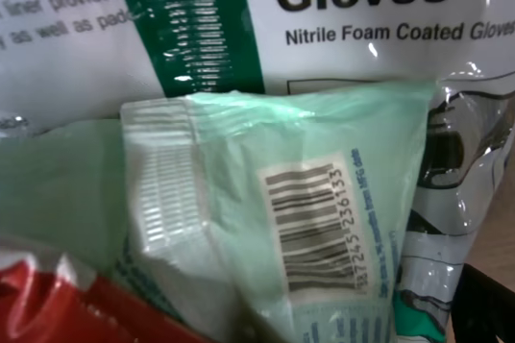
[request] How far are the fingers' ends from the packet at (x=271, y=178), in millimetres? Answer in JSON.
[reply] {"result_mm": 54}
